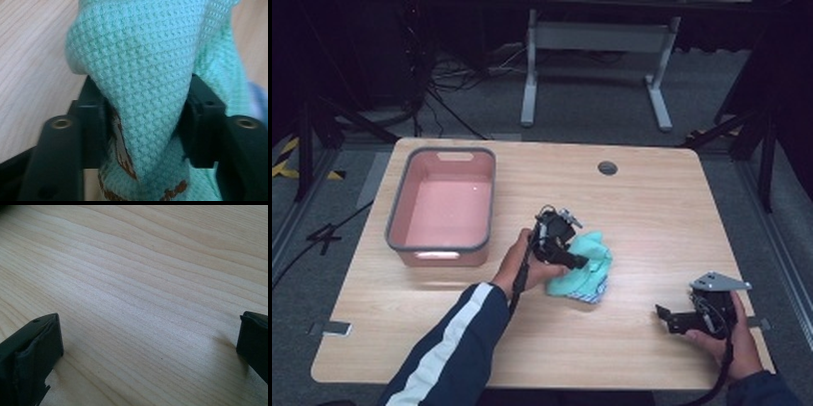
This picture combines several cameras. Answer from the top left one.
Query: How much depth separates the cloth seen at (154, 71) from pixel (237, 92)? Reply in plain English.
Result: The depth of pixel (237, 92) minus the depth of the cloth seen at (154, 71) comes out to 5.3 cm.
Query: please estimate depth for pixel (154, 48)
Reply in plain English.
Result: Pixel (154, 48) is at a depth of 8.0 cm.
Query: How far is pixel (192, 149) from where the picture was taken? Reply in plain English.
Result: The image puts pixel (192, 149) at a depth of 8.2 cm.
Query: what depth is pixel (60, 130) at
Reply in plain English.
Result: The camera depth at pixel (60, 130) is 7.0 cm.
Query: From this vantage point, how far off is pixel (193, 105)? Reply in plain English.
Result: The camera is separated from pixel (193, 105) by 8.3 cm.
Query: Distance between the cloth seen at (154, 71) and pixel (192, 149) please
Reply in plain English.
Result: In the real scene, the cloth seen at (154, 71) and pixel (192, 149) are separated by 3.1 cm, point to point.
